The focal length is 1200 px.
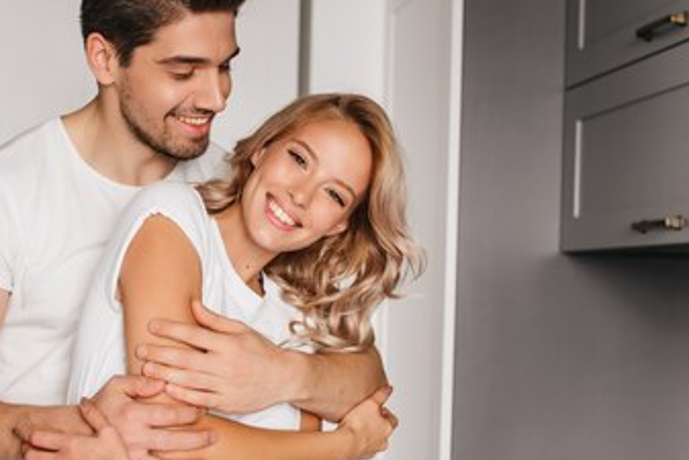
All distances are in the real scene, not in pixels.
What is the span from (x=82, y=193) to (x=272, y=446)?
1.63 feet

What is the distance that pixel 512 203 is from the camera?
2.59 metres

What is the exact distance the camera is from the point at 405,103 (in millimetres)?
2861

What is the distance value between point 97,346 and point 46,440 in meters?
0.13

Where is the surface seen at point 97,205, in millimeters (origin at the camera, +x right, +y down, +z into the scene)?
(-349, -35, 1685)

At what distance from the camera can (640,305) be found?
2.62 meters

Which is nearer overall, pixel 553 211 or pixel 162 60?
pixel 162 60

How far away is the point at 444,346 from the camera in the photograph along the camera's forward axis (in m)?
2.50

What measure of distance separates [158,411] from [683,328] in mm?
1632

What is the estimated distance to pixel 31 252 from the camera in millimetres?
1652

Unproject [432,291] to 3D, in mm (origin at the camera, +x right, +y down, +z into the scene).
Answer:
(188, 132, 2591)

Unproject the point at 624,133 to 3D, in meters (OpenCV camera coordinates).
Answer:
(0.53, -0.18, 2.36)

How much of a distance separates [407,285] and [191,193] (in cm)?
124

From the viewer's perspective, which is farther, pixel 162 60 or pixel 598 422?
pixel 598 422

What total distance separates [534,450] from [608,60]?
813mm

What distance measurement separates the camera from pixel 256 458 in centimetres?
140

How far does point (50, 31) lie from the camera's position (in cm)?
304

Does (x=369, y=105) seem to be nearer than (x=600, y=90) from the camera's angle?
Yes

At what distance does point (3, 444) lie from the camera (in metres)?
1.43

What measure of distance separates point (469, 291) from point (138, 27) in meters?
1.13

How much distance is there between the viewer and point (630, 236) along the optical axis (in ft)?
7.58
